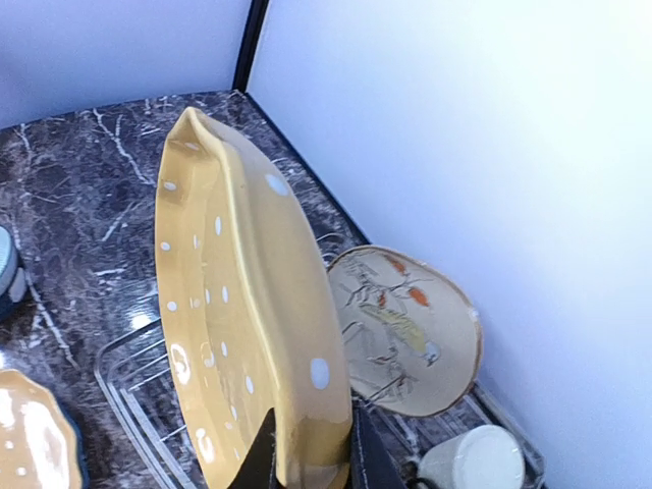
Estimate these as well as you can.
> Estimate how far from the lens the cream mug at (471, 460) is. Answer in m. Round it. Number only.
0.28
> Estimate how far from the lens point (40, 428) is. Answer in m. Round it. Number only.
0.24
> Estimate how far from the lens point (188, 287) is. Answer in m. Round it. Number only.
0.21
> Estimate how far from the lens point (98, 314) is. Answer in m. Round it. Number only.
0.37
